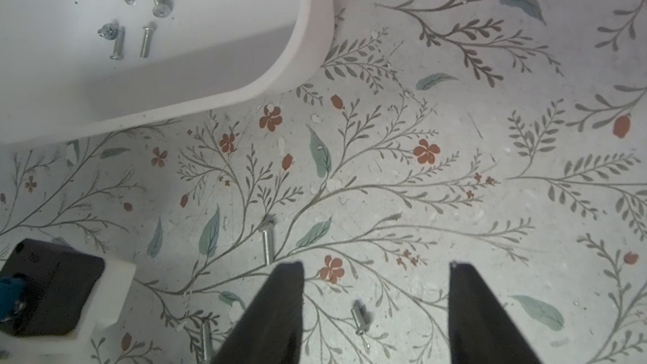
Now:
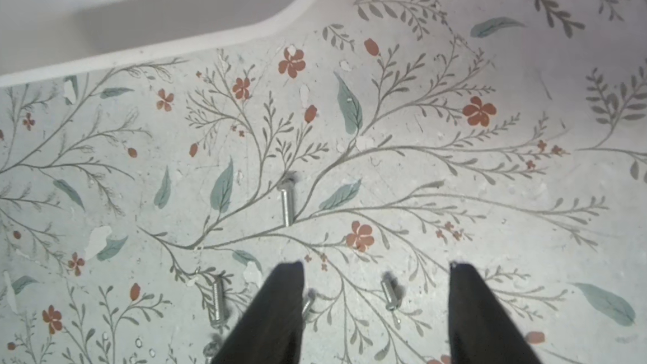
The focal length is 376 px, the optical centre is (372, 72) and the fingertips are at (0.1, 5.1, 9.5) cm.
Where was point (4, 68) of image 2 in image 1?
[20, 132]
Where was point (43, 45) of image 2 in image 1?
[55, 111]
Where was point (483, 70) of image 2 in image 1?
[428, 117]
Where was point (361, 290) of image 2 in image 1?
[334, 319]
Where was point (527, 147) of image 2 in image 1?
[466, 179]
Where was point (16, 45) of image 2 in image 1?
[29, 113]
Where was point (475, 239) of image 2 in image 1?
[429, 264]
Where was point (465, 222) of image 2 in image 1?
[420, 248]
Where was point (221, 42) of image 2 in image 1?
[212, 104]
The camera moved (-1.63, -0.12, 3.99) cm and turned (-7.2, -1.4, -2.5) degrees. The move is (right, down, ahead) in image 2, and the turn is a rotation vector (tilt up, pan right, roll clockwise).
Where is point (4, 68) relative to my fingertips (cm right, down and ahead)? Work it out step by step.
In image 1: (20, 132)
Lens distortion: small
With the camera's turn undone = (20, 132) rotated by (7.2, 1.4, 2.5) degrees = (39, 69)
Disparity in x = 39 − 4 = 35 px
Pixels from centre = 39 − 372 = -333 px
Depth = (focal length × move right − pixels from centre × move ahead) / disparity = (376 × (-1.63) − (-333) × 3.99) / 35 = (-612.88 − (-1328.67)) / 35 = 715.79 / 35 = 20.5 cm
Right of the camera = (x − centre x) × depth / focal length = (4 − 372) × 20.5 / 376 = -20.1 cm
Down from the camera = (y − centre y) × depth / focal length = (68 − 72) × 20.5 / 376 = -0.2 cm
From the fingertips = (right, down, depth) − fingertips = (-20.1, -0.2, 20.5) − (0.1, 5.1, 9.5) = (-20.2, -5.3, 11.0) cm
Is that point where the fingertips would close? no
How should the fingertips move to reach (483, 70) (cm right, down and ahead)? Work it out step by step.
In image 1: (428, 117)
Lens distortion: small
With the camera's turn undone = (428, 117) rotated by (7.2, 1.4, 2.5) degrees = (436, 72)
Disparity in x = 436 − 483 = -47 px
Pixels from centre = 436 − 372 = 64 px
Depth = (focal length × move right − pixels from centre × move ahead) / disparity = (376 × (-1.63) − 64 × 3.99) / (-47) = (-612.88 − 255.36) / (-47) = -868.24 / (-47) = 18.5 cm
Right of the camera = (x − centre x) × depth / focal length = (483 − 372) × 18.5 / 376 = 5.5 cm
Down from the camera = (y − centre y) × depth / focal length = (70 − 72) × 18.5 / 376 = -0.1 cm
From the fingertips = (right, down, depth) − fingertips = (5.5, -0.1, 18.5) − (0.1, 5.1, 9.5) = (5.4, -5.2, 9.0) cm
Is that point where the fingertips would close? no
